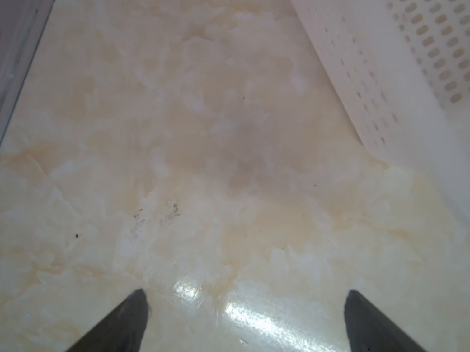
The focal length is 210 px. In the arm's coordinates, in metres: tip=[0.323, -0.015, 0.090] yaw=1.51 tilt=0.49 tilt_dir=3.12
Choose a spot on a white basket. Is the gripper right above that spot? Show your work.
White basket: pixel (437, 55)
Going straight down, the gripper lands at: (244, 250)
Offset right in the image ~ 0.157 m
Offset up in the image ~ 0.148 m
Image right, in the arm's axes = (cos(yaw), sin(yaw)) = (cos(1.51), sin(1.51)) = (0.061, 0.998)
Image up, in the arm's axes = (-sin(yaw), cos(yaw)) = (-0.998, 0.061)
Move = offset right * image right + offset up * image up = 0.157 * (0.061, 0.998) + 0.148 * (-0.998, 0.061) = (-0.138, 0.166) m
Target = tip + move = (0.323, -0.015) + (-0.138, 0.166) = (0.185, 0.151) m
Distance to move = sqrt((-0.138)**2 + 0.166**2) = 0.216 m
Lined up (within 0.02 m)? 0.216 >= 0.02, so no
